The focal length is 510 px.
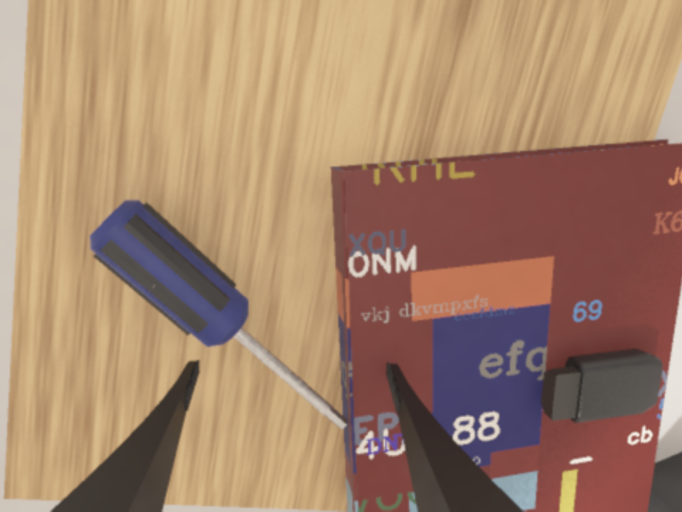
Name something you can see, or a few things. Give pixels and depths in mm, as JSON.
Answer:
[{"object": "screwdriver", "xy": [185, 286], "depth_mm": 156}, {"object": "plug", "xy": [601, 386], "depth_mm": 196}, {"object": "book", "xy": [509, 310], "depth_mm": 192}]

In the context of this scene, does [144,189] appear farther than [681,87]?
No

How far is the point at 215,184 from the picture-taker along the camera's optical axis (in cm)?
17.1

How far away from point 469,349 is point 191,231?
0.359 ft

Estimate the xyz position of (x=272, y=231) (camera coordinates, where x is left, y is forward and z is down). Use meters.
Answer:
(0.024, 0.180, -0.009)

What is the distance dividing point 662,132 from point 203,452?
216 millimetres

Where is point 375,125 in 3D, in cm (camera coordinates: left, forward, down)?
(-1.2, 17.8, -4.5)

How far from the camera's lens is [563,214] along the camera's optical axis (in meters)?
0.19

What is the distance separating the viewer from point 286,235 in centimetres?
18.2

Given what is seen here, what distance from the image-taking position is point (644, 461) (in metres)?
0.23

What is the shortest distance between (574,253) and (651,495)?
5.13 inches

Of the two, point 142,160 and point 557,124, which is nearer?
point 142,160

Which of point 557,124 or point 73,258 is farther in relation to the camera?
point 557,124

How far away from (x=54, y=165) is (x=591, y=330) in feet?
0.66

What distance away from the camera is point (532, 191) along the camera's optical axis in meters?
0.18

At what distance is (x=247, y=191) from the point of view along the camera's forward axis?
0.572ft

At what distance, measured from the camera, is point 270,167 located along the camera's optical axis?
0.17 meters

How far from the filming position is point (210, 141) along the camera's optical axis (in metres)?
0.17
